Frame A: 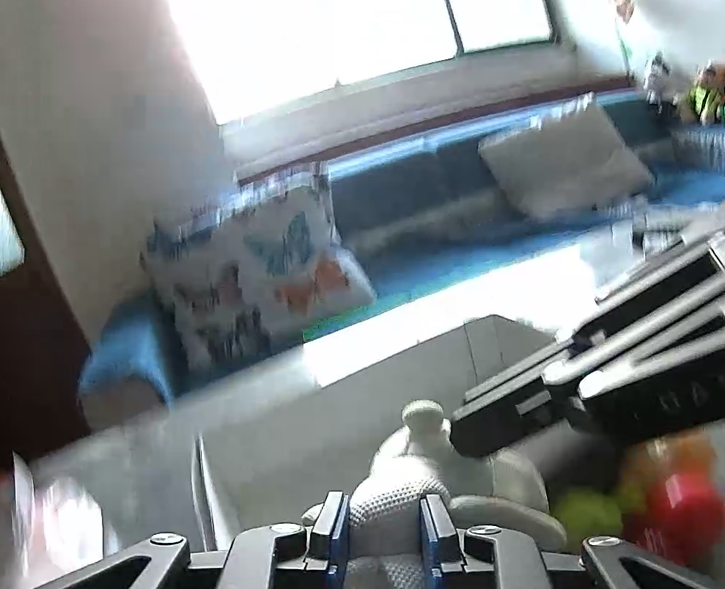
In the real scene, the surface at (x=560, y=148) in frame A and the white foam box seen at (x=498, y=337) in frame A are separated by 1.729 metres, point to point.
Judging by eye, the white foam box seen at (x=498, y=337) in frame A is 0.466 metres from the camera.
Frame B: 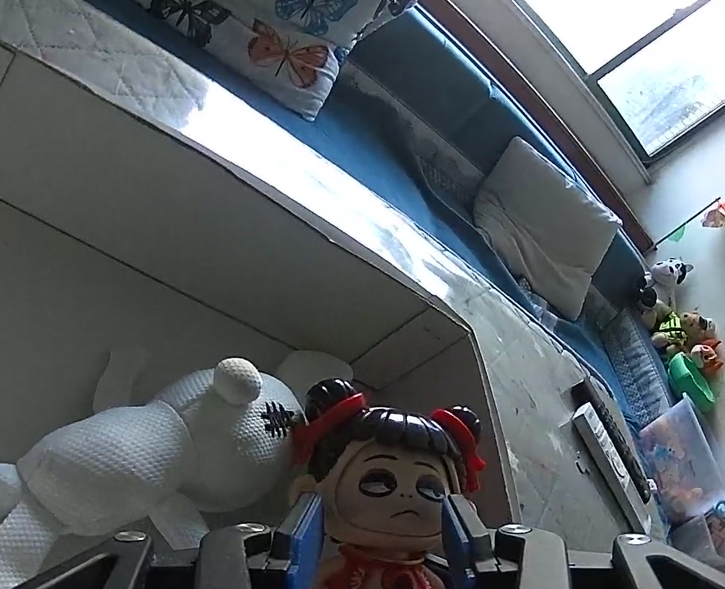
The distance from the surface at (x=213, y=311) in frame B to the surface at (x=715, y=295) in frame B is 2.471 metres.
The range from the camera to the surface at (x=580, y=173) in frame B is 2.250 metres.
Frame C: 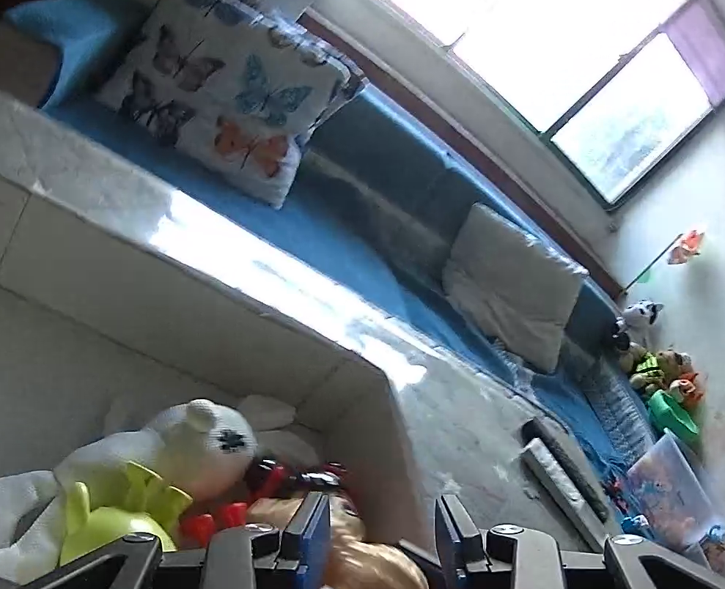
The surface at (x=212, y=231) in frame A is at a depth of 1.653 metres.
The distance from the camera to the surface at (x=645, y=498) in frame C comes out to 1.645 metres.
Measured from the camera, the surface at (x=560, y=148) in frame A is 1.954 metres away.
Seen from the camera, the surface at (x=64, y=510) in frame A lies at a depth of 0.390 metres.
